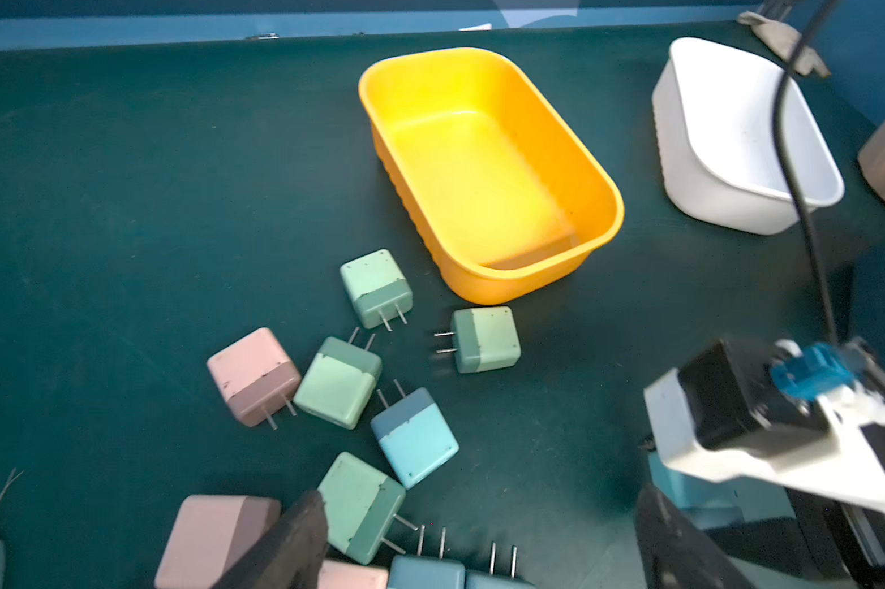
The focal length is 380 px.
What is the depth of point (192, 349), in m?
0.26
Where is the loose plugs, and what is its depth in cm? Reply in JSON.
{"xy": [339, 381], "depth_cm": 24.2}
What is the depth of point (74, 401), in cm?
23.4
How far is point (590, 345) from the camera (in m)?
0.31
